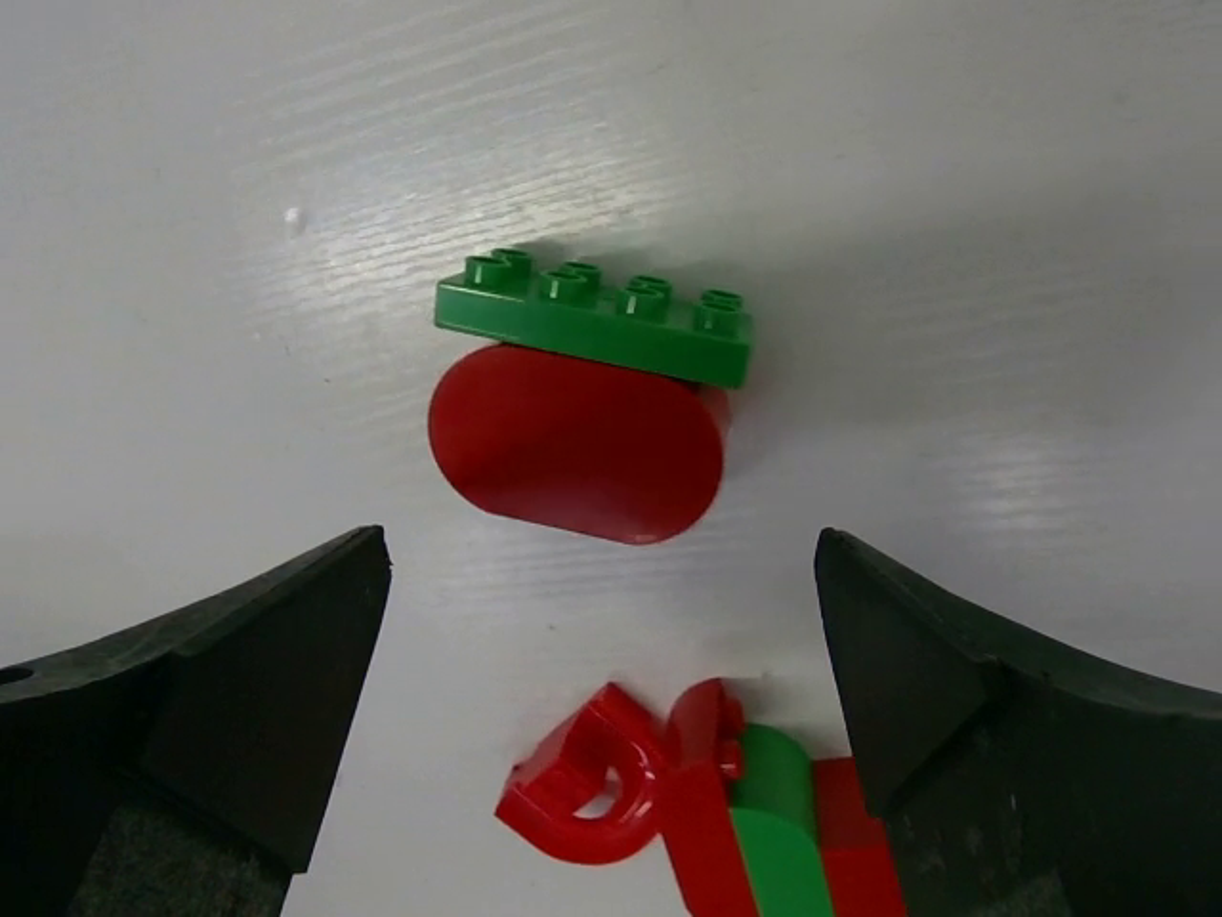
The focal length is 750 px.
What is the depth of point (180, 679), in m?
0.081
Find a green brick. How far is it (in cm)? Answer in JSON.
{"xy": [562, 310], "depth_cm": 14.5}
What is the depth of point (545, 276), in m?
0.149
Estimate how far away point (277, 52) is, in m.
0.167
